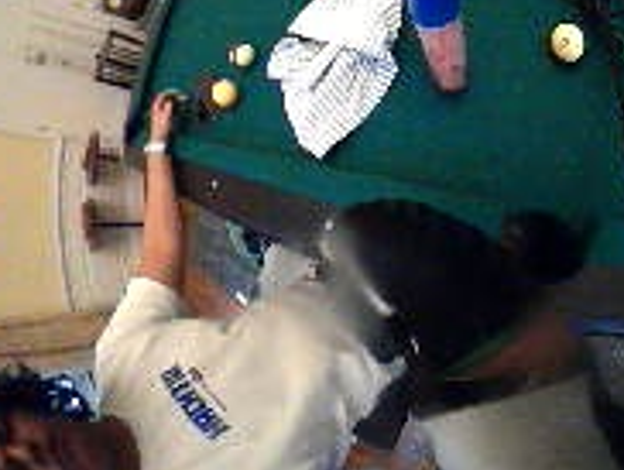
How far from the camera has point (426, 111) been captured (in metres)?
0.327

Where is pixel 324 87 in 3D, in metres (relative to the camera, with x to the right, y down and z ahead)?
(0.017, -0.218, 0.353)

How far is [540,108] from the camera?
0.796 feet

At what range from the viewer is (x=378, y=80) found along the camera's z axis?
0.354 metres

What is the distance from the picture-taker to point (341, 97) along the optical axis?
36.6cm

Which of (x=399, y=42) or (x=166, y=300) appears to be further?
(x=166, y=300)

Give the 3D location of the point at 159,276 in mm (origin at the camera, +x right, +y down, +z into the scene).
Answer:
(-317, 101, 530)

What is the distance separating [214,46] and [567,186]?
2.632 ft

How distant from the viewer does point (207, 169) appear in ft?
1.826

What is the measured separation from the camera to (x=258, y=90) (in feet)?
1.605

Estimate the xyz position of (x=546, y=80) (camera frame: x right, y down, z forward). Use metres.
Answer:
(0.312, -0.179, 0.226)

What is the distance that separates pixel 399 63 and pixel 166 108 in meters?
0.565

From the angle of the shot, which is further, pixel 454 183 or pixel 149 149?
pixel 149 149

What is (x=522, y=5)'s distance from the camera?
20.7 centimetres

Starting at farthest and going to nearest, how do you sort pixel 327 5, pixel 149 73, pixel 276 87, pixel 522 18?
pixel 149 73
pixel 276 87
pixel 327 5
pixel 522 18

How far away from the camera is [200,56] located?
59.1cm

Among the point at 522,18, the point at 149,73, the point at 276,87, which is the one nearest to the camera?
the point at 522,18

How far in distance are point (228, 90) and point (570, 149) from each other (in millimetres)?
611

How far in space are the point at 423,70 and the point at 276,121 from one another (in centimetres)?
28.4

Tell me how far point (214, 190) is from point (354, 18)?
431mm

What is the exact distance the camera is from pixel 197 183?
0.581 metres

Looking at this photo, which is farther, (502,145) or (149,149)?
(149,149)

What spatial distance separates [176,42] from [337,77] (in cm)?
70.4
